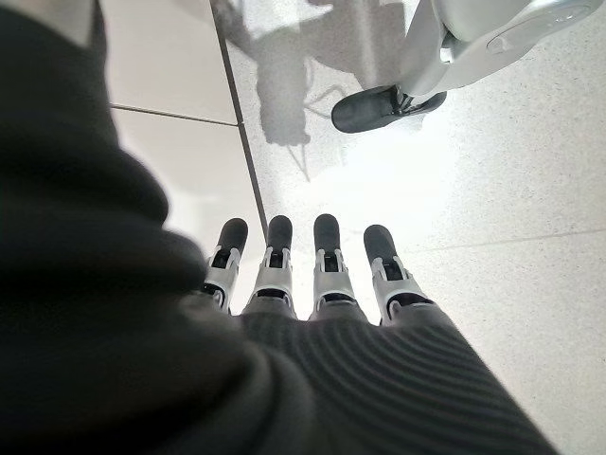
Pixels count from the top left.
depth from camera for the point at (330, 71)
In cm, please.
46.7 cm

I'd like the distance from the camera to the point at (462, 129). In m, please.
0.459 m

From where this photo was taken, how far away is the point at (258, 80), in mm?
494 mm

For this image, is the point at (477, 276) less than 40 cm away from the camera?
Nope

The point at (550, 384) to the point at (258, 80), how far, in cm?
79.2 cm

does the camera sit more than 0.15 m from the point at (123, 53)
Yep

